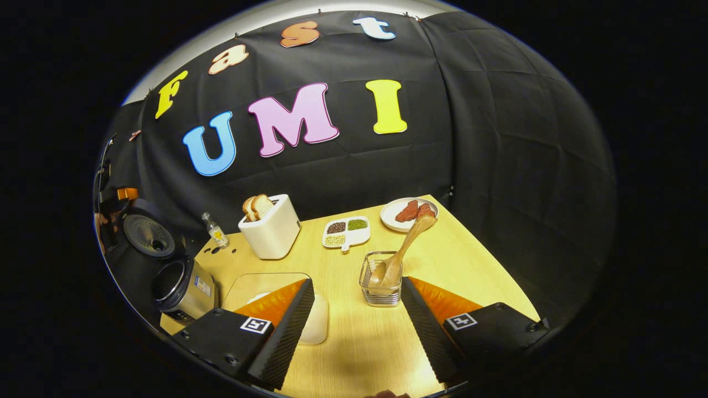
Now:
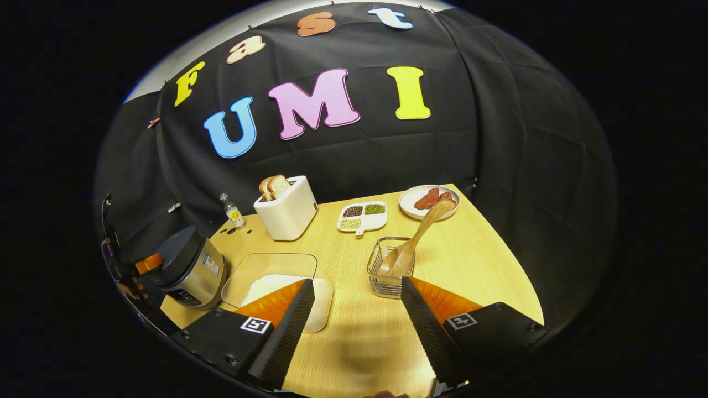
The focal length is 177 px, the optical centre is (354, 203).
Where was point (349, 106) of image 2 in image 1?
[329, 122]
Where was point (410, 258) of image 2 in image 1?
[398, 270]
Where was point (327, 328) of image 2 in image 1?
[325, 340]
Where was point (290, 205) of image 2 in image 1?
[274, 224]
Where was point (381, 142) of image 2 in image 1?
[359, 158]
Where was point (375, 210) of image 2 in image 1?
[358, 226]
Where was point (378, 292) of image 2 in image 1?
[371, 302]
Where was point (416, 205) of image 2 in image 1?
[397, 218]
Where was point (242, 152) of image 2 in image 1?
[222, 170]
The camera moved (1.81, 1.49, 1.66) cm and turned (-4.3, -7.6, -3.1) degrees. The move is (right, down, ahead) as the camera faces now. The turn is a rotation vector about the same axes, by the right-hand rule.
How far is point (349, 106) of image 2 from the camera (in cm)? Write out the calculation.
Same point in image 1: (329, 122)
Lens distortion: too large to triangulate
Depth by eye ≈ 62.5 cm
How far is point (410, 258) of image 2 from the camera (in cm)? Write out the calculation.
Same point in image 1: (398, 270)
Lens distortion: too large to triangulate
Depth by eye ≈ 27.4 cm
